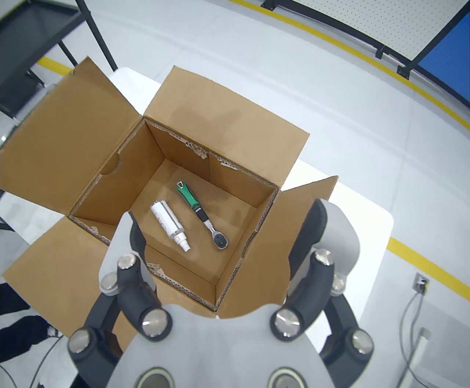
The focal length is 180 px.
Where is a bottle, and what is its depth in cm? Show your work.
Position in the image: (168, 223)
Endpoints: (155, 202), (188, 250)
Span in the image = √((188 − 155)² + (250 − 202)²) = 58 px
Physical span ≈ 13.8 cm
Distance = focal length × physical span ÷ span in the image = 180 × 13.8 ÷ 58 = 42.8 cm
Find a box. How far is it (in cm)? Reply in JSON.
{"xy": [227, 121], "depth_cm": 33.2}
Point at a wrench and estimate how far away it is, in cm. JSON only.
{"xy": [200, 213], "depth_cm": 43.7}
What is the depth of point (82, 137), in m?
0.279
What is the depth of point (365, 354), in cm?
6.0
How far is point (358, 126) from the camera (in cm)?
138.5
